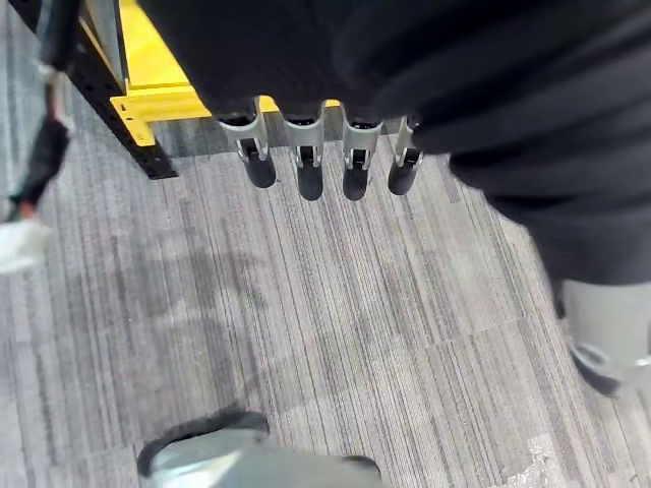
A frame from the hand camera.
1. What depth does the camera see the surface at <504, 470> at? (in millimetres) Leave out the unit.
606
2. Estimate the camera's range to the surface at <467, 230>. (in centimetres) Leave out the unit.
70.1
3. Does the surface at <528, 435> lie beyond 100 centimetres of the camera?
no
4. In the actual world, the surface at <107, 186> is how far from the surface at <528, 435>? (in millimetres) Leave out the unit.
926
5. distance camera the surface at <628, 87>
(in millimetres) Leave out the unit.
46
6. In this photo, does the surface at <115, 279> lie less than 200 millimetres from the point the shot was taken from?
no
